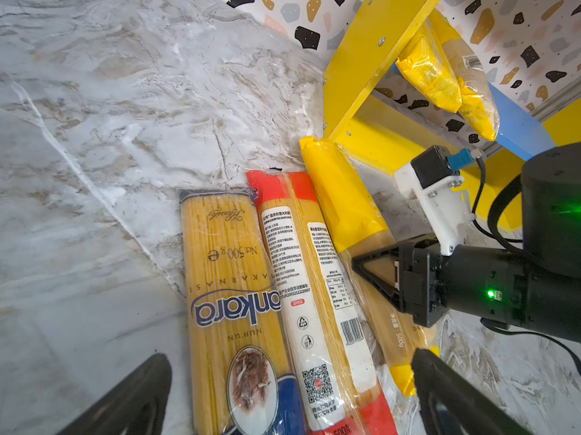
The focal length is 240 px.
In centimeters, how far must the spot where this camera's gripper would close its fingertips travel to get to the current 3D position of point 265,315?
12.2

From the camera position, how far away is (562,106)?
642 mm

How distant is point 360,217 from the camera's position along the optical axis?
11.54 inches

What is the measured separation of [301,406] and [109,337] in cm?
15.8

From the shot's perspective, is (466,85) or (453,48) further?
(453,48)

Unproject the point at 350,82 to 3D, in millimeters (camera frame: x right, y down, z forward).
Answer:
(92, -190, 379)

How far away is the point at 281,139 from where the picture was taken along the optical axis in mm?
367

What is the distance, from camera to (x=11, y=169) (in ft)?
0.671

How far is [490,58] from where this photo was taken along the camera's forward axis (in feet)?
1.942

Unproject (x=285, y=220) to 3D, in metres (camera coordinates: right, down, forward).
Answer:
(-0.005, 0.004, 0.265)

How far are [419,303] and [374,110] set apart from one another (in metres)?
0.421

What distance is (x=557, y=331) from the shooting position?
0.161 metres

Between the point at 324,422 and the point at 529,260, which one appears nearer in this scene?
the point at 529,260

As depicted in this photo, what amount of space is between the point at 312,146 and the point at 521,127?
415 mm

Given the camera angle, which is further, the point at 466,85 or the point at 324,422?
the point at 466,85

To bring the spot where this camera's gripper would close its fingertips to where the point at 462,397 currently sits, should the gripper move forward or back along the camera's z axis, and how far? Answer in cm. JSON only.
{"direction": "back", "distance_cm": 2.6}

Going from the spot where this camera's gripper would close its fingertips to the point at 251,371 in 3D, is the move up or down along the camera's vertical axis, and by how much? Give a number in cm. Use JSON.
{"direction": "down", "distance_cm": 5.5}

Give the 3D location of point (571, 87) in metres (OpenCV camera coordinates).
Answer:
(0.713, -0.309, 0.632)

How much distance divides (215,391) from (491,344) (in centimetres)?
41.5

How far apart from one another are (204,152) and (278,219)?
0.393 ft

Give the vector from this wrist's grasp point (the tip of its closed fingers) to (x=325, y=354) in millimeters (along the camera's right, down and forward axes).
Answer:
(32, 61, 125)

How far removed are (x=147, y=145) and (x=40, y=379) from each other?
20.3 centimetres

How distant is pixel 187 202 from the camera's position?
0.234 meters

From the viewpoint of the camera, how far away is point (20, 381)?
0.152 metres

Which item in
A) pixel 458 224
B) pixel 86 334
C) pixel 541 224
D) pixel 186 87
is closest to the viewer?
pixel 541 224

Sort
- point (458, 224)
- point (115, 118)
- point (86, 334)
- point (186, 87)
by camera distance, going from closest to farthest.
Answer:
point (86, 334), point (458, 224), point (115, 118), point (186, 87)

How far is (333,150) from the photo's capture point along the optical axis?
0.339 metres
